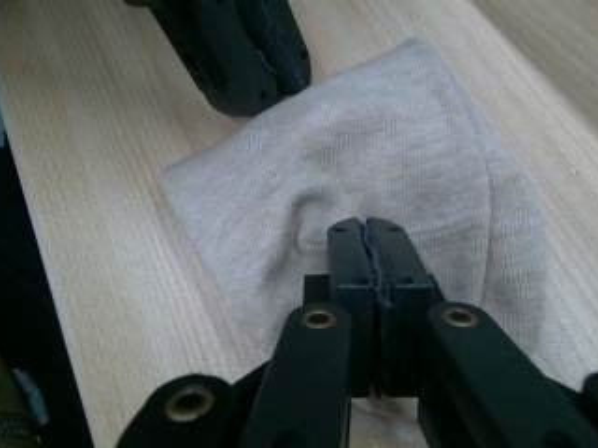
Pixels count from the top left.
depth at the spot at pixel (421, 374) (metres): 0.066
nearer item, the spot at pixel (58, 385) vs the spot at pixel (307, 38): spot at pixel (307, 38)
distance from camera to the spot at pixel (361, 196) (metres): 0.100
d(the spot at pixel (408, 357), the spot at pixel (421, 374)) (metres): 0.003
farther-by the spot at pixel (38, 154) vs the spot at pixel (413, 308) (metres): 0.083
depth at the spot at pixel (408, 357) (metres): 0.066
measured distance the spot at pixel (361, 196) to the spot at pixel (413, 308) (metres): 0.041
